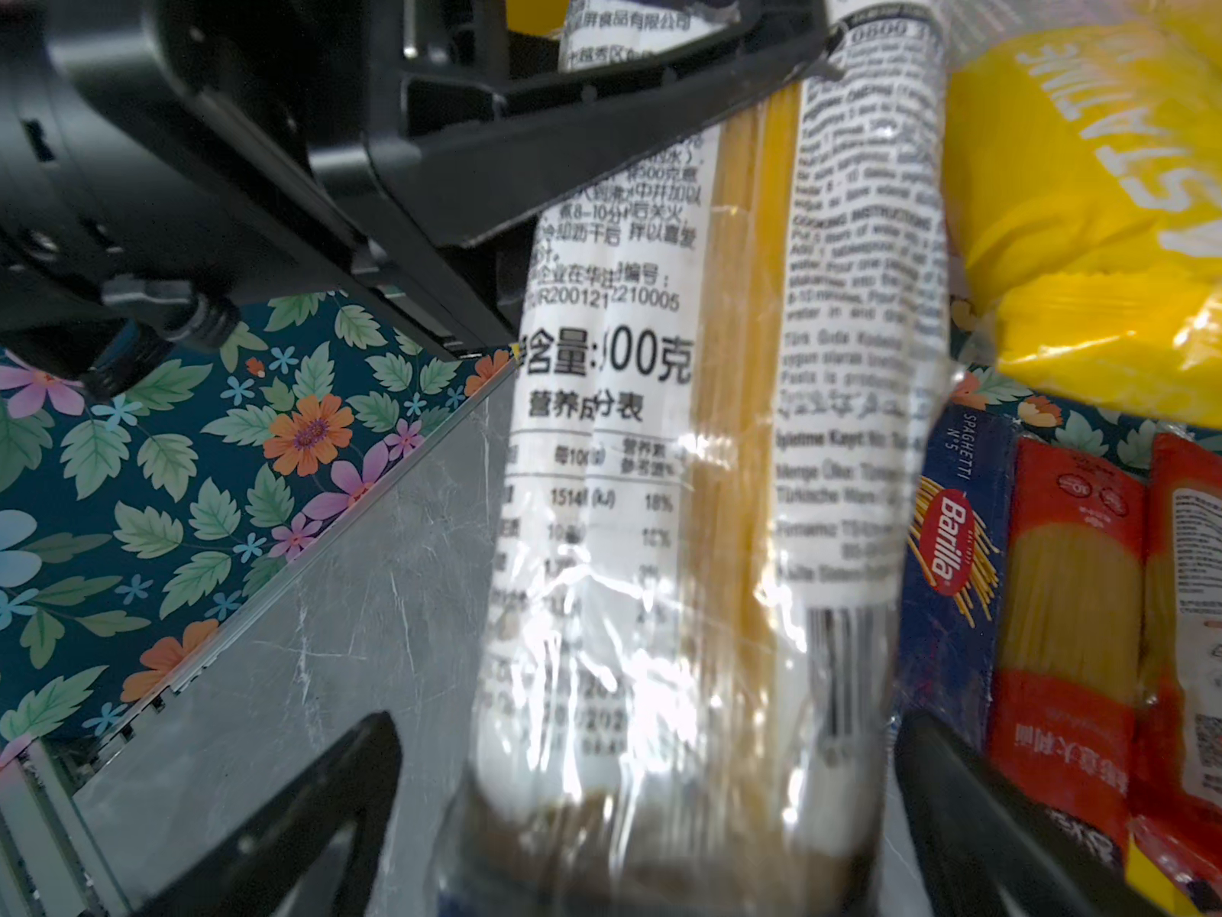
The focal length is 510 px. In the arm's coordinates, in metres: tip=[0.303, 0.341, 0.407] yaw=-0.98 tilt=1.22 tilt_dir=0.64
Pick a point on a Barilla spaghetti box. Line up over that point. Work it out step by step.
Barilla spaghetti box: pixel (948, 548)
Where the gripper would land: (638, 734)
Offset right in the image ≈ 0.178 m
Offset up in the image ≈ 0.151 m
Image right, in the arm's axes = (cos(yaw), sin(yaw)) = (cos(-0.98), sin(-0.98)) = (0.557, -0.830)
Image up, in the arm's axes = (-sin(yaw), cos(yaw)) = (0.830, 0.557)
Move = offset right × image right + offset up × image up = 0.178 × (0.557, -0.830) + 0.151 × (0.830, 0.557) = (0.224, -0.064) m
Goal = tip + move = (0.303, 0.341) + (0.224, -0.064) = (0.527, 0.277) m
Length of the move = √(0.224² + (-0.064)²) = 0.233 m
Lined up already (within 0.02 m)? 0.233 ≥ 0.02, so no
